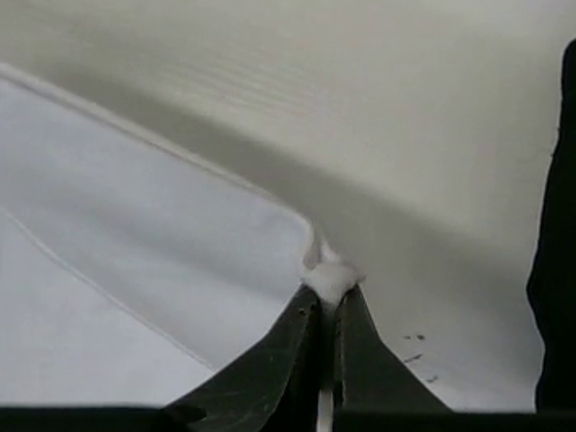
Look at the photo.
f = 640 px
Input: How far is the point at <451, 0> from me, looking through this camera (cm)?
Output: I'd estimate 31.5 cm.
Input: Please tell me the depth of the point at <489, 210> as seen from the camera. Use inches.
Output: 12.3 in or so.
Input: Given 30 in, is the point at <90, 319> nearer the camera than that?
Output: yes
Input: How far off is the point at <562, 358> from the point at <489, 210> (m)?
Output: Somewhere around 0.122 m.
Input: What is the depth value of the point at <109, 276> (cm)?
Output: Approximately 31.6 cm.
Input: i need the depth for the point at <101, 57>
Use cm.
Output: That's 33.8 cm.
